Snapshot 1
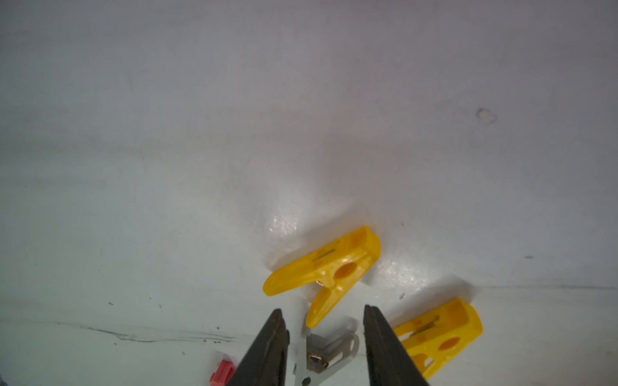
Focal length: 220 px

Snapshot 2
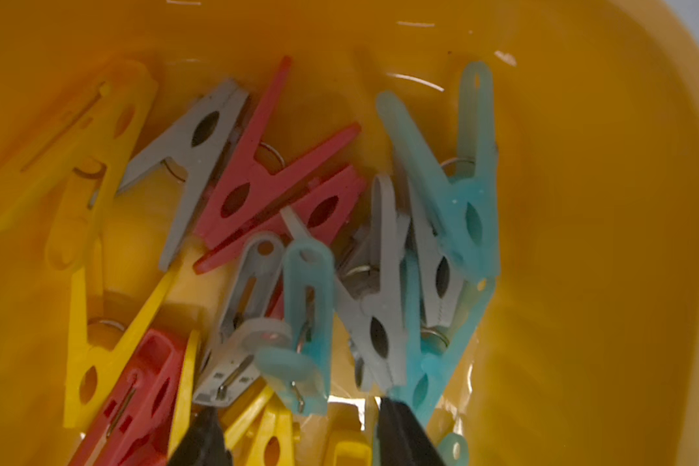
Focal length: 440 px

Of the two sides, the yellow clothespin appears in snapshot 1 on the right.
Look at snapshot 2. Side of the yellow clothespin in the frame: left.
